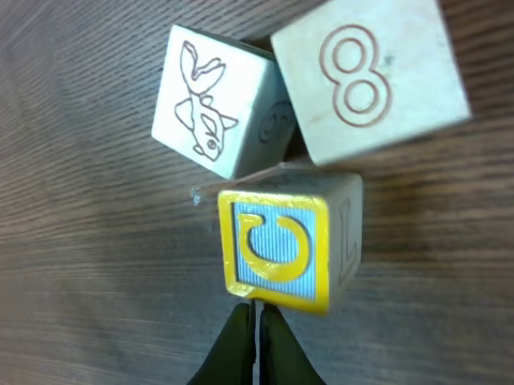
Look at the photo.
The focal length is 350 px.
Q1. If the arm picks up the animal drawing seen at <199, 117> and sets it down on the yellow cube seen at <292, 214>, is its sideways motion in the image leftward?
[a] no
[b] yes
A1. [a] no

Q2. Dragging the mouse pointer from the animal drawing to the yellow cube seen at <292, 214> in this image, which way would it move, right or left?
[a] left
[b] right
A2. [b] right

